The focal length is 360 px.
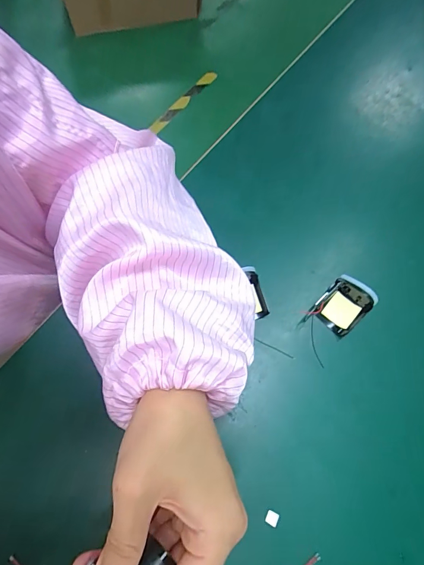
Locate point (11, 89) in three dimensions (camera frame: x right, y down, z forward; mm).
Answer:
(-114, -110, 203)

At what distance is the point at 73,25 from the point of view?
1.44 meters

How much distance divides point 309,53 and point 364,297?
0.990 feet

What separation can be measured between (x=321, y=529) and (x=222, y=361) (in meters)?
0.17

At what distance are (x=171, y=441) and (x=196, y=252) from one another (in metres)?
0.12

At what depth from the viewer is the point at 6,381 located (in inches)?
11.67

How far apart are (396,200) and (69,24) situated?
1.57 metres

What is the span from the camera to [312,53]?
16.39 inches

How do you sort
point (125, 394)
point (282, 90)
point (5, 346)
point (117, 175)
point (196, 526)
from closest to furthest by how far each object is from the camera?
point (196, 526), point (125, 394), point (117, 175), point (5, 346), point (282, 90)

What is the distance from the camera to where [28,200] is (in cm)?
24.8

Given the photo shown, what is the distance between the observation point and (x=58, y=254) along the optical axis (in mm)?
238

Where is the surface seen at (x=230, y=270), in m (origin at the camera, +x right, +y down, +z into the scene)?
(0.013, -0.008, 0.260)

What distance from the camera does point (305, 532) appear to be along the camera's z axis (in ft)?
0.84

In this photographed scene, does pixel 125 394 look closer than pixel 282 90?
Yes

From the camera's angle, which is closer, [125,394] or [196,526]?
[196,526]

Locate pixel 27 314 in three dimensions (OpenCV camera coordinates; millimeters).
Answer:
(-149, 26, 287)

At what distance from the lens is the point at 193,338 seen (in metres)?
0.19

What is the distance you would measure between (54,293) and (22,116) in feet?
0.52

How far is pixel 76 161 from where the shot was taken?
0.24m

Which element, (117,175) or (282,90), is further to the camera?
(282,90)

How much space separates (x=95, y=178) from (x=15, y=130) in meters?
0.05

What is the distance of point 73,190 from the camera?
0.23 meters

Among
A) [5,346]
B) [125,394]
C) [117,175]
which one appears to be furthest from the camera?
[5,346]
